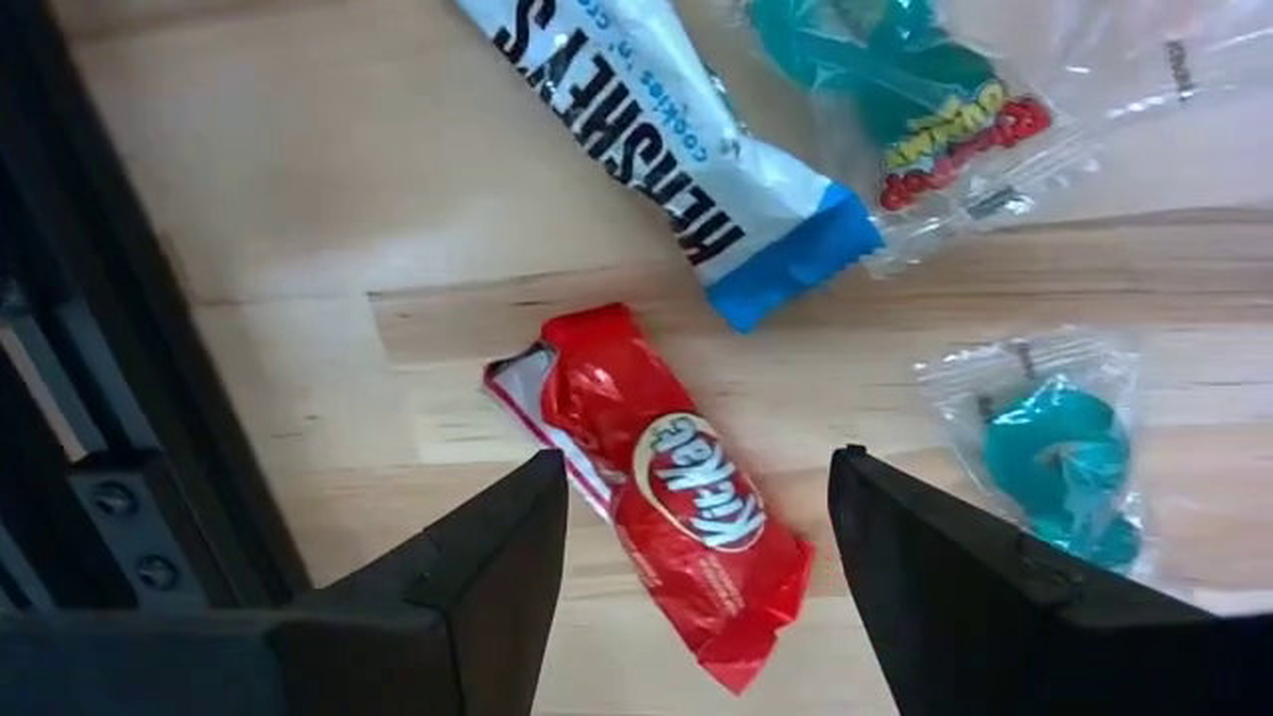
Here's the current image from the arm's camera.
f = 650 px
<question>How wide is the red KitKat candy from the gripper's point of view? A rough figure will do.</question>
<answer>3 cm</answer>
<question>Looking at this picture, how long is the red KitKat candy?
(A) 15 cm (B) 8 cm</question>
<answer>(B) 8 cm</answer>
